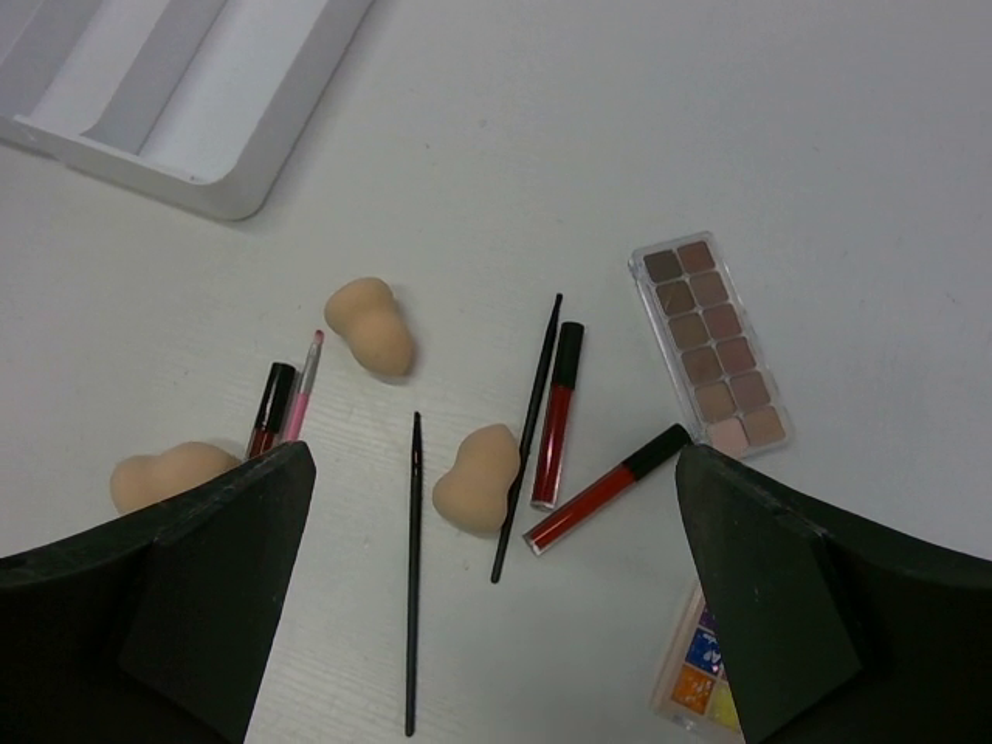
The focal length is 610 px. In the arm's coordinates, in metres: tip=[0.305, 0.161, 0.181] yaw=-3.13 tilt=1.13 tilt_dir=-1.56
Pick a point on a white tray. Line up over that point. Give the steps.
White tray: at (180, 101)
Spot straight below the gripper: (497, 498)
Gap right in the picture ≈ -0.203 m
Gap up in the picture ≈ 0.251 m
Picture right, in the arm's axes = (cos(yaw), sin(yaw)) = (cos(-3.13), sin(-3.13)) = (-1.000, -0.012)
Picture up, in the arm's axes = (-sin(yaw), cos(yaw)) = (0.012, -1.000)
Move = gap right × picture right + gap up × picture up = -0.203 × (-1.000, -0.012) + 0.251 × (0.012, -1.000) = (0.206, -0.249) m
New position = tip + move = (0.305, 0.161) + (0.206, -0.249) = (0.511, -0.088) m
Distance to move = √(0.206² + (-0.249)²) = 0.323 m
Lined up before moving (within 0.02 m)? 0.323 ≥ 0.02, so no
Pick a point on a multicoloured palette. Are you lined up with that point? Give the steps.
Multicoloured palette: at (693, 698)
Spot straight below the gripper: (497, 498)
Gap right in the picture ≈ 0.095 m
Gap up in the picture ≈ -0.094 m
Picture right, in the arm's axes = (cos(yaw), sin(yaw)) = (cos(-3.13), sin(-3.13)) = (-1.000, -0.012)
Picture up, in the arm's axes = (-sin(yaw), cos(yaw)) = (0.012, -1.000)
Move = gap right × picture right + gap up × picture up = 0.095 × (-1.000, -0.012) + (-0.094) × (0.012, -1.000) = (-0.096, 0.093) m
New position = tip + move = (0.305, 0.161) + (-0.096, 0.093) = (0.209, 0.254) m
Distance to move = √((-0.096)² + 0.093²) = 0.134 m
Lined up (within 0.02 m)? 0.134 ≥ 0.02, so no
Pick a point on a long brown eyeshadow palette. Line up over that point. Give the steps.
Long brown eyeshadow palette: at (729, 394)
Spot straight below the gripper: (497, 498)
Gap right in the picture ≈ 0.128 m
Gap up in the picture ≈ 0.059 m
Picture right, in the arm's axes = (cos(yaw), sin(yaw)) = (cos(-3.13), sin(-3.13)) = (-1.000, -0.012)
Picture up, in the arm's axes = (-sin(yaw), cos(yaw)) = (0.012, -1.000)
Move = gap right × picture right + gap up × picture up = 0.128 × (-1.000, -0.012) + 0.059 × (0.012, -1.000) = (-0.127, -0.061) m
New position = tip + move = (0.305, 0.161) + (-0.127, -0.061) = (0.178, 0.100) m
Distance to move = √((-0.127)² + (-0.061)²) = 0.141 m
Lined up before moving (within 0.02 m)? 0.141 ≥ 0.02, so no
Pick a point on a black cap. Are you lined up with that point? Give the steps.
Black cap: at (662, 448)
Spot straight below the gripper: (497, 498)
Gap right in the picture ≈ 0.086 m
Gap up in the picture ≈ 0.027 m
Picture right, in the arm's axes = (cos(yaw), sin(yaw)) = (cos(-3.13), sin(-3.13)) = (-1.000, -0.012)
Picture up, in the arm's axes = (-sin(yaw), cos(yaw)) = (0.012, -1.000)
Move = gap right × picture right + gap up × picture up = 0.086 × (-1.000, -0.012) + 0.027 × (0.012, -1.000) = (-0.086, -0.028) m
New position = tip + move = (0.305, 0.161) + (-0.086, -0.028) = (0.219, 0.133) m
Distance to move = √((-0.086)² + (-0.028)²) = 0.090 m
Lined up (within 0.02 m)? 0.090 ≥ 0.02, so no
